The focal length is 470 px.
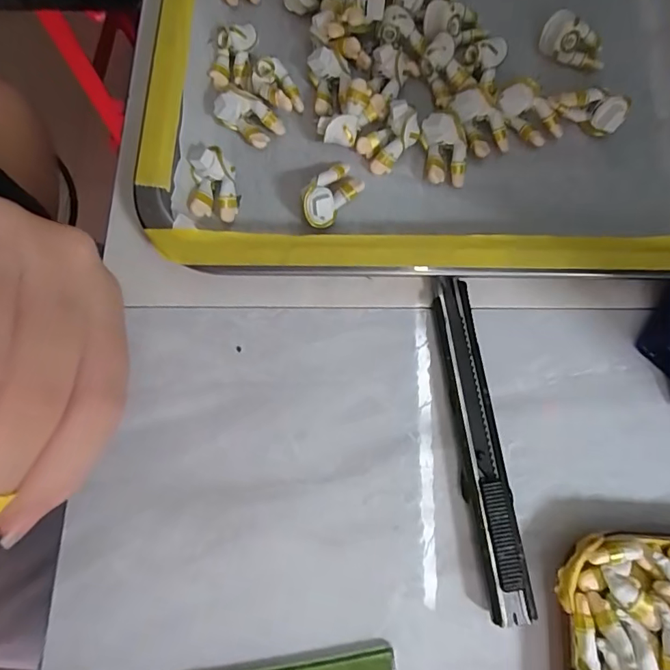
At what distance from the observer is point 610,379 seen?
191 millimetres

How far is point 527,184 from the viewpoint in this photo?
0.675ft

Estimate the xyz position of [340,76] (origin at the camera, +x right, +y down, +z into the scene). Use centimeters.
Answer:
(0.2, -12.0, 20.5)

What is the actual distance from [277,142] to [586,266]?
14.3 cm

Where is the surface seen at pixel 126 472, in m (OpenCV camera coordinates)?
(-0.082, 0.053, 0.193)

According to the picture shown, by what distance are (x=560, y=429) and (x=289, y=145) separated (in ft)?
0.55

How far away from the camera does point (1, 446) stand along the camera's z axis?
0.358 ft

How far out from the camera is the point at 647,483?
7.24 inches

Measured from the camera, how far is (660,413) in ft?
0.61

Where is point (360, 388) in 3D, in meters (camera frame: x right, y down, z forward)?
(0.011, 0.021, 0.195)

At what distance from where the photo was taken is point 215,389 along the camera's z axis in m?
0.20

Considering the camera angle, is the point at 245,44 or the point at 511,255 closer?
the point at 511,255

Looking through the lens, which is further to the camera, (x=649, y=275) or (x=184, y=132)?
(x=184, y=132)

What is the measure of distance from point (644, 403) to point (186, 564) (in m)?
0.19

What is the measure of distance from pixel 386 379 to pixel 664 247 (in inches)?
4.74

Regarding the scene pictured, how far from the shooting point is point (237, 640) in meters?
0.18

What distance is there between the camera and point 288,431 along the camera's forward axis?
7.64 inches

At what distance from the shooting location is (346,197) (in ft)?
0.66

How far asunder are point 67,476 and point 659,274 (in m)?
0.21

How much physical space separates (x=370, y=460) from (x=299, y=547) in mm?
42

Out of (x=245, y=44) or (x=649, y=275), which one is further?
(x=245, y=44)
